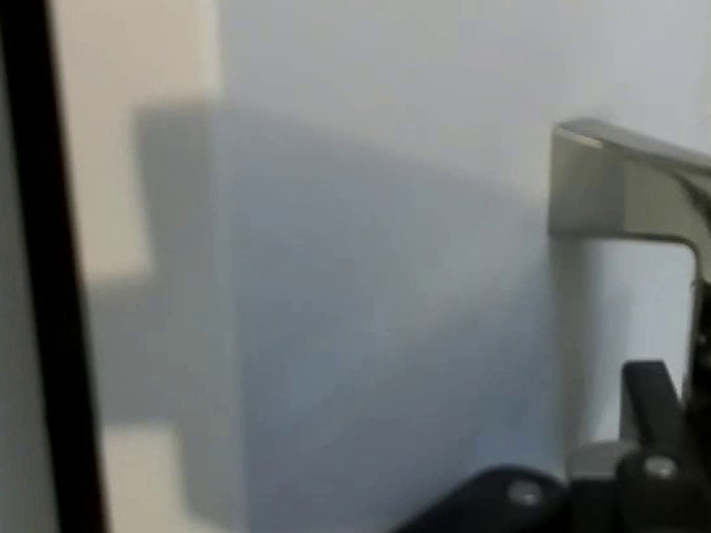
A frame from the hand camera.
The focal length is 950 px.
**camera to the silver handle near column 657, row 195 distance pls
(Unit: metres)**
I'd say 0.145 m.

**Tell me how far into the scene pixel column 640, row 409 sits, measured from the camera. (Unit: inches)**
About 5.7 in from the camera.

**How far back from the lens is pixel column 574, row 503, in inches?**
Roughly 4.8 in from the viewpoint.

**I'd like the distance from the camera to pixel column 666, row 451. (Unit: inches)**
Close to 4.9 in.

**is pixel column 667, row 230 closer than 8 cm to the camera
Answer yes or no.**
no

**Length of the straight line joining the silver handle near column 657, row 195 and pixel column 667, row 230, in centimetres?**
Roughly 0.6 cm.

